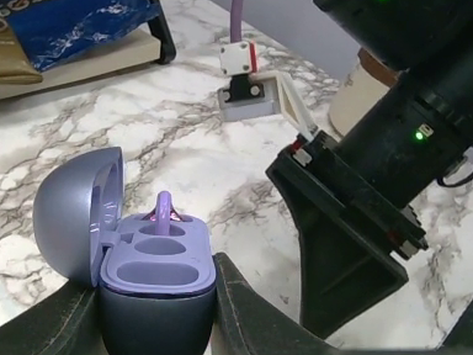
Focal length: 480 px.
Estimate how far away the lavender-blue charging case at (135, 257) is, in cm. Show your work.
True size ≈ 5.4 cm
Endpoints: (70, 161), (201, 354)
Size in the image = √((201 − 70)² + (354 − 161)²) = 233 px
Depth = focal length × true size / size in the image = 480 × 5.4 / 233 = 11.1 cm
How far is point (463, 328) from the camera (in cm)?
41.2
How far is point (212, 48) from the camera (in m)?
0.700
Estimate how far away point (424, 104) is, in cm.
25.4
